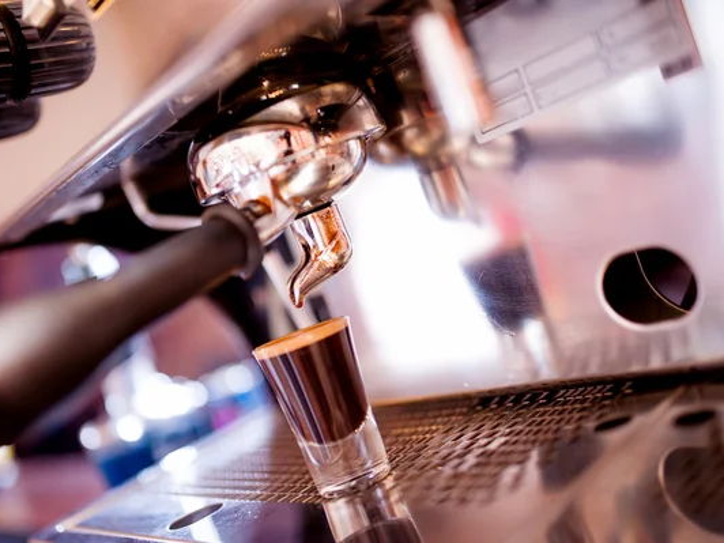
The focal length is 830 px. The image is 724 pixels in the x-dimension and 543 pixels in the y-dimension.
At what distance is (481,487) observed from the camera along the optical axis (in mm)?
481

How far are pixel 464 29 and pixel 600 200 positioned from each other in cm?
13

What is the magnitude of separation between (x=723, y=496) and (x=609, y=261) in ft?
0.61

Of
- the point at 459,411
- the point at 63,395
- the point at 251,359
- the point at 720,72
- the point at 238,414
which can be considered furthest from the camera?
the point at 238,414

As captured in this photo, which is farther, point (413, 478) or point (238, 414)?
point (238, 414)

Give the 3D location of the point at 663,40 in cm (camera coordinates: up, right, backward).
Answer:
(12, 16, -45)

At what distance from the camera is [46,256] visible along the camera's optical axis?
198 cm

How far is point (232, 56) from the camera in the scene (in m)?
0.39

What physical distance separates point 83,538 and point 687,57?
1.90 feet

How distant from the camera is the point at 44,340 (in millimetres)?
348

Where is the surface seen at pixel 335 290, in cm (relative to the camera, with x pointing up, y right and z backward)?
(-2, -2, -71)

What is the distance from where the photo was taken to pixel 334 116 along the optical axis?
0.47 m

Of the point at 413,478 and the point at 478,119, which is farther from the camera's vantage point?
the point at 413,478

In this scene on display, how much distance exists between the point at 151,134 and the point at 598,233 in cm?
28

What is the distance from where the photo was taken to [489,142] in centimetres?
55

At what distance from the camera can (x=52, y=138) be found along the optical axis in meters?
0.57

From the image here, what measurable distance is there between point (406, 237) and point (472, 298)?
0.07 m

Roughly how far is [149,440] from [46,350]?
0.78 m

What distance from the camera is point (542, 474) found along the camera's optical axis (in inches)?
18.2

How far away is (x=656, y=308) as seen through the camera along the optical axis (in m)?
0.54

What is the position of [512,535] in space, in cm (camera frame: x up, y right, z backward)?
(-13, 8, -42)

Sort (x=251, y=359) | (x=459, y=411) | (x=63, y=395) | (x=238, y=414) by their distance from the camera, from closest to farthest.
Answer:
(x=63, y=395) < (x=459, y=411) < (x=251, y=359) < (x=238, y=414)

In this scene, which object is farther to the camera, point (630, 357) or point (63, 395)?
point (630, 357)
